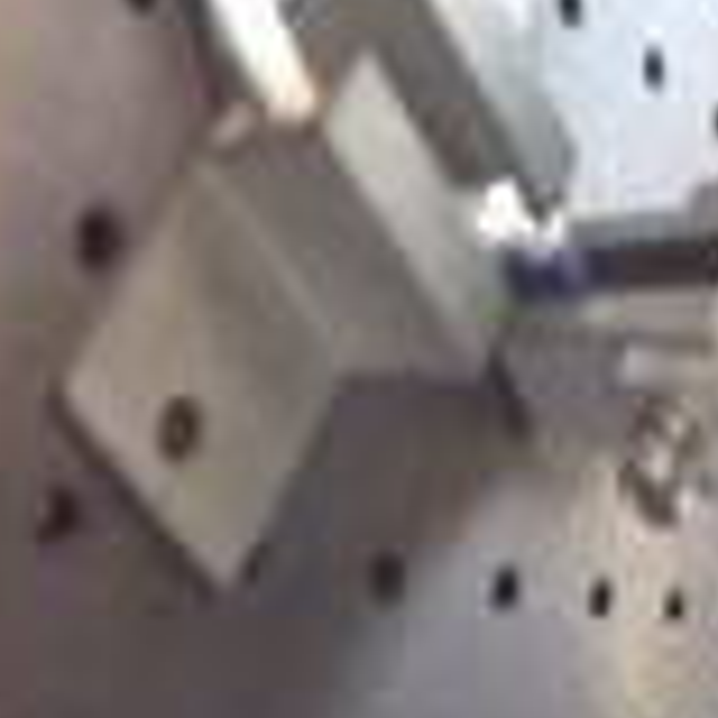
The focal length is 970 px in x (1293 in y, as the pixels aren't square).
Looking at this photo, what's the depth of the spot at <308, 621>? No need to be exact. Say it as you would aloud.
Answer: Twelve centimetres
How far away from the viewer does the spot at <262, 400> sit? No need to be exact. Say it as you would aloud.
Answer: Twelve centimetres
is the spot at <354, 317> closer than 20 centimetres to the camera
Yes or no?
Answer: Yes
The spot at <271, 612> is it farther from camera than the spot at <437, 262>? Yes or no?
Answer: Yes
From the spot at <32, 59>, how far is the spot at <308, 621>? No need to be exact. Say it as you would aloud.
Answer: Six centimetres
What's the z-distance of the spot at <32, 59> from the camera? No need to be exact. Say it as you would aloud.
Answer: Ten centimetres
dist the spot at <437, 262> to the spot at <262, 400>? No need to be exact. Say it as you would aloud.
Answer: Three centimetres
